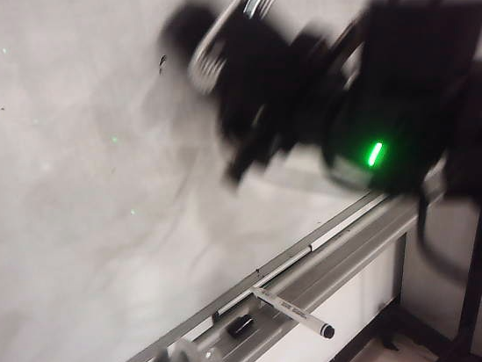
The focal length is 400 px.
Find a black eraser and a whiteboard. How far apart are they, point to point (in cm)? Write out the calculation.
Black eraser: at (241, 324), depth ≈ 50.2 cm
Whiteboard: at (84, 226), depth ≈ 34.5 cm
Offset across the image ≈ 19.9 cm
Depth offset = 50.2 - 34.5 = 15.7 cm
Total distance = √(offset across the image² + depth offset²) = √(19.9² + 15.7²) = 25.3 cm
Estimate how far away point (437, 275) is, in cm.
145.2
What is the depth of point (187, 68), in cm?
35.9
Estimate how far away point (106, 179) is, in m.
0.343
